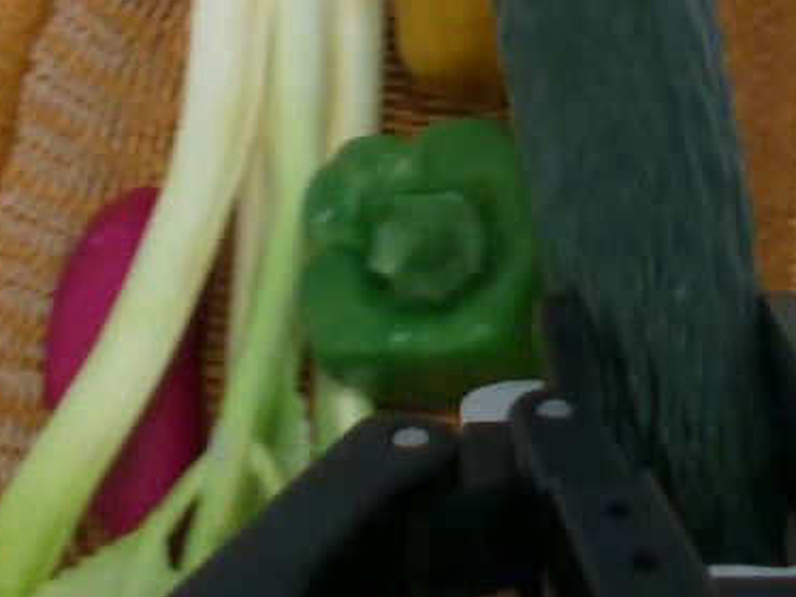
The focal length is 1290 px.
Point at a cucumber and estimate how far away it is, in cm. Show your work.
Position in the image: (602, 118)
Edge pixels: (522, 151), (732, 116)
Apparent size = √((732 - 522)² + (151 - 116)²) = 213 px
Actual size ≈ 3.2 cm
Distance = focal length × actual size / apparent size = 1290 × 3.2 / 213 = 19.4 cm
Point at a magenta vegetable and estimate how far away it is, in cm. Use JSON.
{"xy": [86, 291], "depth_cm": 38.0}
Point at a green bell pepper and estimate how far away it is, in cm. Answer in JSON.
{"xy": [423, 254], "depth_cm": 31.1}
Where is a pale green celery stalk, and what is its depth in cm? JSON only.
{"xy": [240, 137], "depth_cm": 38.5}
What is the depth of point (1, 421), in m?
0.396
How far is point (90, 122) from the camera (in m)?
0.434
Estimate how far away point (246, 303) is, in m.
0.384
